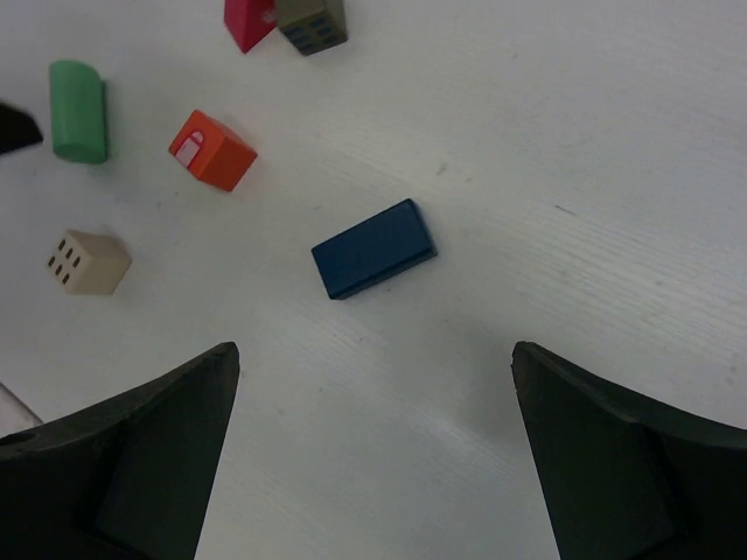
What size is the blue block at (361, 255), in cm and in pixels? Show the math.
Actual size: about 5.9 cm
Endpoints: (321, 275), (425, 225)
Size in the image = sqrt((425 - 321)^2 + (275 - 225)^2) = 115 px
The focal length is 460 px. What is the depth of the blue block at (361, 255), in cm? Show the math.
Depth = focal length * actual size / size in the image = 460 * 5.9 / 115 = 23.6 cm
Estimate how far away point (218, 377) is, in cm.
13.3
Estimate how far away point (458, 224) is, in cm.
22.7
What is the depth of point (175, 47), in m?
0.297
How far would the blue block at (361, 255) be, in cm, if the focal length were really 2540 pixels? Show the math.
Depth = focal length * actual size / size in the image = 2540 * 5.9 / 115 = 130.3 cm
